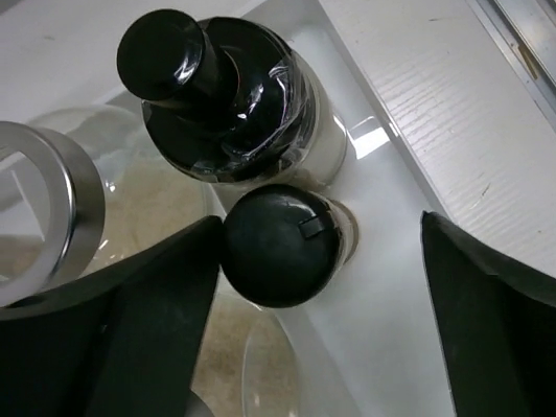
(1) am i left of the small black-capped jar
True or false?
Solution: False.
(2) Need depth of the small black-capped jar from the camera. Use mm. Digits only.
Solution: 134
